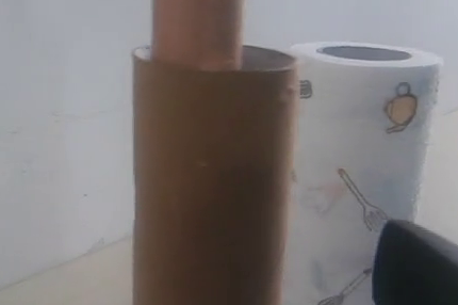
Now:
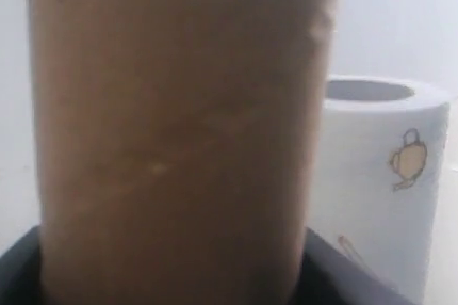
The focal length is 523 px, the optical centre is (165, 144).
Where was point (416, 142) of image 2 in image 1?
[408, 94]
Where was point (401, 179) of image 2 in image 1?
[393, 124]
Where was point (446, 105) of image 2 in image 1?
[435, 67]
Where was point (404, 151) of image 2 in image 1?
[397, 101]
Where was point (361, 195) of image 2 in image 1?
[359, 136]
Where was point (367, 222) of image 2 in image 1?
[364, 158]
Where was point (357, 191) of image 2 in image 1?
[356, 132]
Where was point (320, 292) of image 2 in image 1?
on the gripper
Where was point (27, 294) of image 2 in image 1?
on the gripper
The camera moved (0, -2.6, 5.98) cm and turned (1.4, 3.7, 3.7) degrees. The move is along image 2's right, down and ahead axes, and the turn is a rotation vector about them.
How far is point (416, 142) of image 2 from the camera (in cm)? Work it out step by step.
Match in image 1: (408, 94)
Lens distortion: small
With the camera's turn undone = (408, 94) rotated by (-1.4, -3.7, -3.7) degrees = (364, 94)
Disparity in x = 364 - 416 = -52 px
Pixels from centre = 364 - 165 = 199 px
Depth = (focal length × move right - pixels from centre × move ahead) / disparity = (523 × 0 - 199 × 5.98) / (-52) = (0 - 1190.02) / (-52) = -1190.02 / (-52) = 22.9 cm
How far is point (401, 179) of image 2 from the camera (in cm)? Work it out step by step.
Match in image 1: (393, 124)
Lens distortion: small
With the camera's turn undone = (393, 124) rotated by (-1.4, -3.7, -3.7) degrees = (352, 124)
Disparity in y = 124 - 179 = -55 px
Pixels from centre = 124 - 144 = -20 px
Depth = (focal length × move down - pixels from centre × move ahead) / disparity = (523 × (-2.6) - (-20) × 5.98) / (-55) = (-1359.8 - (-119.6)) / (-55) = -1240.2 / (-55) = 22.5 cm
